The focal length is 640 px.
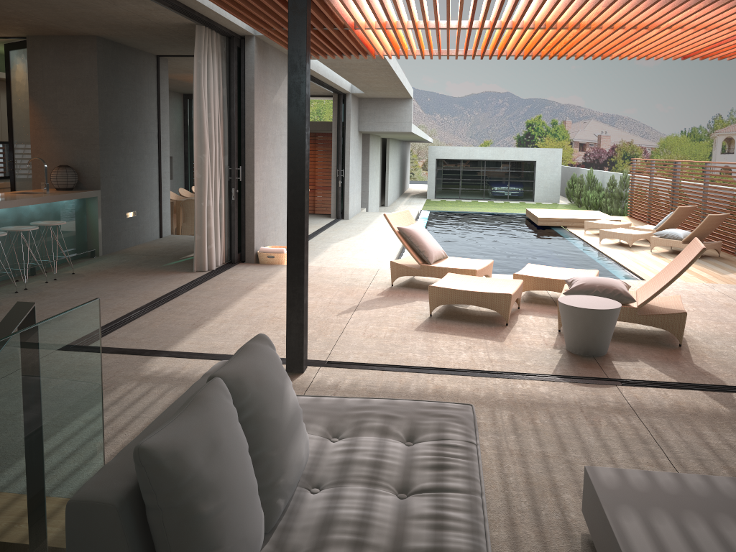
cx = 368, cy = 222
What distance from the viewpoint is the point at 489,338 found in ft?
17.4

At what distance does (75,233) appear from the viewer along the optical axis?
8388 millimetres

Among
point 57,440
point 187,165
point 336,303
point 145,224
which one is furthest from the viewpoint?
point 187,165

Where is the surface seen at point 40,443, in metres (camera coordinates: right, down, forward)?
(-1.01, 0.68, 1.97)

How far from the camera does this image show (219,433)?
5.23ft

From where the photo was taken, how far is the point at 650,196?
56.3 ft

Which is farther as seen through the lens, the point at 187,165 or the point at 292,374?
the point at 187,165

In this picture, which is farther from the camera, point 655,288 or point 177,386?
point 655,288

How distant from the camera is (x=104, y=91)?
8.66 metres

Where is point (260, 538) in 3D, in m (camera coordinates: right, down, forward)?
(-0.29, 0.85, 1.71)

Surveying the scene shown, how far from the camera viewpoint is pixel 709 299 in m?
6.92

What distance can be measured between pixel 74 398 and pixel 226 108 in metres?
6.48

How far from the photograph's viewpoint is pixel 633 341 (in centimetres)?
529

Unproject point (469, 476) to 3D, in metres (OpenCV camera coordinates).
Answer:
(0.35, 0.88, 2.21)

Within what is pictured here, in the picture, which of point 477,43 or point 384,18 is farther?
point 477,43

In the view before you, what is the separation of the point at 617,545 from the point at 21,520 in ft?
6.17

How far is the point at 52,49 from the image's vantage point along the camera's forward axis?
8506 mm

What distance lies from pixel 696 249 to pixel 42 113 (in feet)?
26.5

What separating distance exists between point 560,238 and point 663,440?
35.3 ft

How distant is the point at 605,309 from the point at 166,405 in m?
3.17

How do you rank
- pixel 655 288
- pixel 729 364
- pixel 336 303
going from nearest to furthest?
pixel 729 364 → pixel 655 288 → pixel 336 303

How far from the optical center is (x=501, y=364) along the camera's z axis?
4.65 metres

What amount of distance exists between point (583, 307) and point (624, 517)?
2666mm
